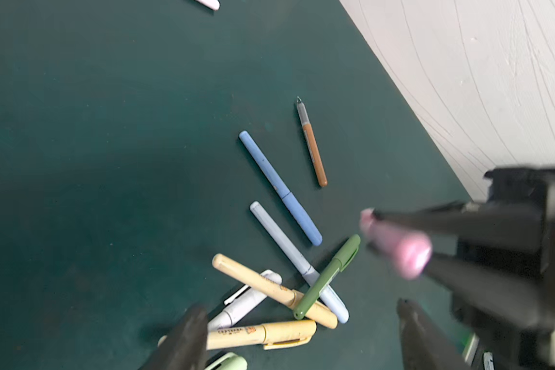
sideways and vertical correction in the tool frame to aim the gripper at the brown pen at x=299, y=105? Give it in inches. The in-plane displacement from the gripper axis to the brown pen at x=299, y=105 amounts to 0.1 inches to the right and 2.9 inches down.
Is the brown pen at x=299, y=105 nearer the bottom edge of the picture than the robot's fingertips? No.
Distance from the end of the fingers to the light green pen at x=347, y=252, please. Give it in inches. 10.6 inches, roughly.
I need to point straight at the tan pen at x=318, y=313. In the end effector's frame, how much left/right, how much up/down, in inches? The alignment correction needed for the tan pen at x=318, y=313 in the tool frame is 0.7 inches to the right and 6.9 inches down.
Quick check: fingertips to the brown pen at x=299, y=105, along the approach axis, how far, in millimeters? 351 millimeters in the pointing direction.
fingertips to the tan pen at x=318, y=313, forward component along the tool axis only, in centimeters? About 13.3 centimeters.
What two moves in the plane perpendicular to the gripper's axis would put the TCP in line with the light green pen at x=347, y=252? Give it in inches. Go 2.1 inches to the right and 6.8 inches down.
